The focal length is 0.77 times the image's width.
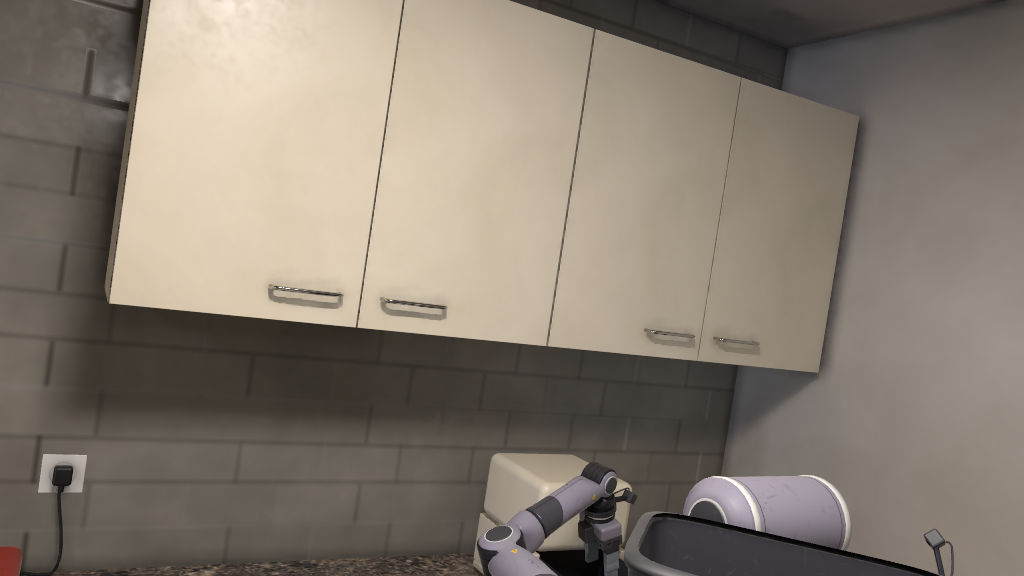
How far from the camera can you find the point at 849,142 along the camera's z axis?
7.275 ft

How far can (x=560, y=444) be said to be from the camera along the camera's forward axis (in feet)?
7.408

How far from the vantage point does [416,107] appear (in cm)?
162.0

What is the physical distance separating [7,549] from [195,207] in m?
0.733

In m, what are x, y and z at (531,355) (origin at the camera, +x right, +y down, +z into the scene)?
(0.053, 0.185, 2.186)

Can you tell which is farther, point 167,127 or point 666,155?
point 666,155

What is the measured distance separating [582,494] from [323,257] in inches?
27.17

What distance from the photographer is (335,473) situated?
1956 millimetres

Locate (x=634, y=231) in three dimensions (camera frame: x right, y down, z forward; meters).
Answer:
(0.292, -0.135, 1.903)

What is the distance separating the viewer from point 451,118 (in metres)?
1.658

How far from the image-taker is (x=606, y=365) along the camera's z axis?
7.570 ft

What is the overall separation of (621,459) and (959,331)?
3.156 ft

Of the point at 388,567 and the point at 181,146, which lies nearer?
the point at 181,146

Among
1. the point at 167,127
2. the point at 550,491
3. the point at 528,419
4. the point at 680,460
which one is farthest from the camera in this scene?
the point at 680,460

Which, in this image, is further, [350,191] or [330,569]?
[330,569]

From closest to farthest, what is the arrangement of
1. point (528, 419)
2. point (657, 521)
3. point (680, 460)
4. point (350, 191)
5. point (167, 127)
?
1. point (657, 521)
2. point (167, 127)
3. point (350, 191)
4. point (528, 419)
5. point (680, 460)

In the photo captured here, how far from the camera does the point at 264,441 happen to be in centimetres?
186.8

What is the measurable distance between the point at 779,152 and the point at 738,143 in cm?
14.5

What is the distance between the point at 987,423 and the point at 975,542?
0.274 metres

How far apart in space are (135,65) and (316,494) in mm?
1046

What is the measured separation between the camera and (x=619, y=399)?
2340mm

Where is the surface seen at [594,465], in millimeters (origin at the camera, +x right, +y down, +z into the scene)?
(170, 366, 1644)

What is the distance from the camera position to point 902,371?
80.57 inches
